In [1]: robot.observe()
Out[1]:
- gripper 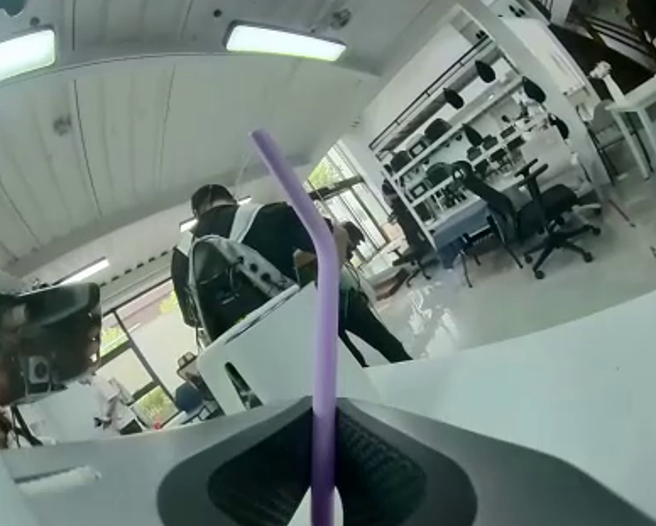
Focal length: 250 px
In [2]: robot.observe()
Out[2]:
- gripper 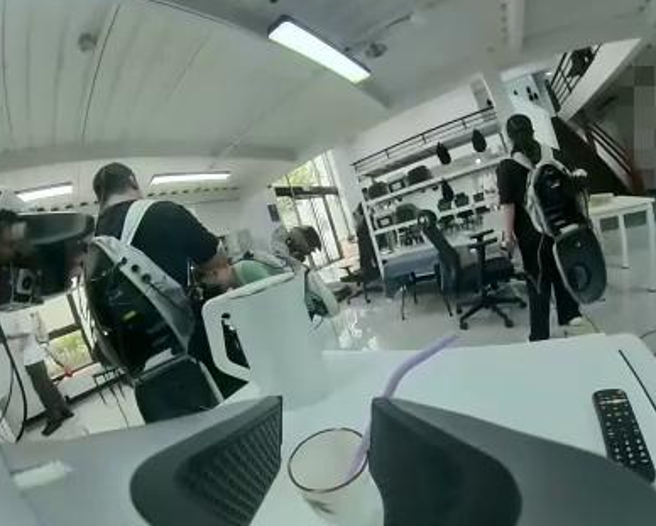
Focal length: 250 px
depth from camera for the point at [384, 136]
850 centimetres

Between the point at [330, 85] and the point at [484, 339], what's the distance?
309 centimetres

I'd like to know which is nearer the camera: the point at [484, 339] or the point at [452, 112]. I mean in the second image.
The point at [484, 339]

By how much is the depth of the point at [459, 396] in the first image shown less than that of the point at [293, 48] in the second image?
129 centimetres

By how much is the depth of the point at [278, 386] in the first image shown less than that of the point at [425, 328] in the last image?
205 centimetres

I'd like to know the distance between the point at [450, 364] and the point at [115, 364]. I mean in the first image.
525 centimetres

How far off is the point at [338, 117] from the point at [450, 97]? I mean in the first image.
185 centimetres

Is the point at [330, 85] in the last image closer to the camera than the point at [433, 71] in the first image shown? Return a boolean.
True

